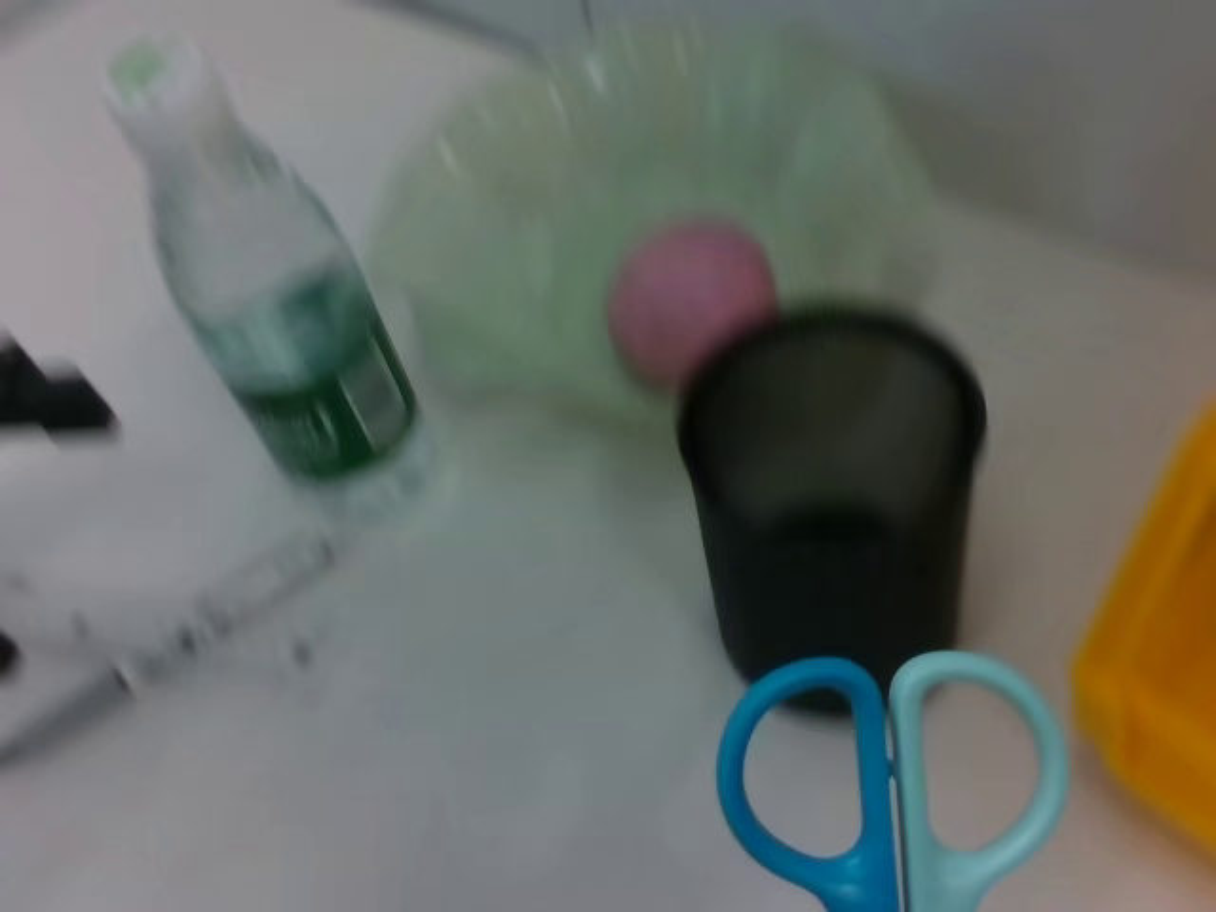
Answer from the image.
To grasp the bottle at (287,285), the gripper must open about 5.5 cm.
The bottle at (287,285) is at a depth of 36.5 cm.
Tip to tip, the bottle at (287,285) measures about 15.5 cm.
